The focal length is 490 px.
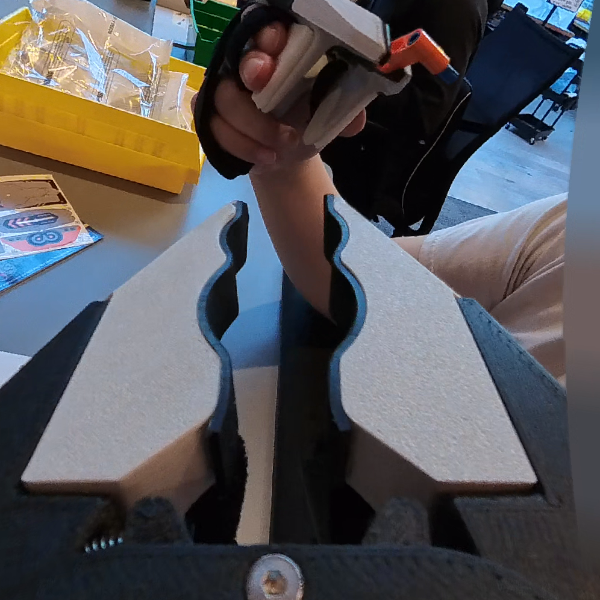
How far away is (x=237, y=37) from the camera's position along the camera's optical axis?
0.222 metres

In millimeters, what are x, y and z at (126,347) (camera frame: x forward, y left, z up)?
(85, 30, -8)

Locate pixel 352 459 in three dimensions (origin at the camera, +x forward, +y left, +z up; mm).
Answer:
(75, -8, -23)

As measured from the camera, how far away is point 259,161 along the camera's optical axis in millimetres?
277

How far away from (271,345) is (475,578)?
1.550ft

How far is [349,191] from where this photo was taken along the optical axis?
53.57 inches

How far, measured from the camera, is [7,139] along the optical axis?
22.41 inches

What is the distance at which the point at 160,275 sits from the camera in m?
0.101

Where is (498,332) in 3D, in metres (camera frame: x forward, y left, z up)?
(0.089, -0.035, -0.005)

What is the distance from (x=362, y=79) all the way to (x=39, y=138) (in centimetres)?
50.9

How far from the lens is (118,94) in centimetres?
61.5

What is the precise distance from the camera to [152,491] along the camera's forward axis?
2.70 inches

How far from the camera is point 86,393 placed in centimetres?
7.7

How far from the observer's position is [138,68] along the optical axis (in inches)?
25.64
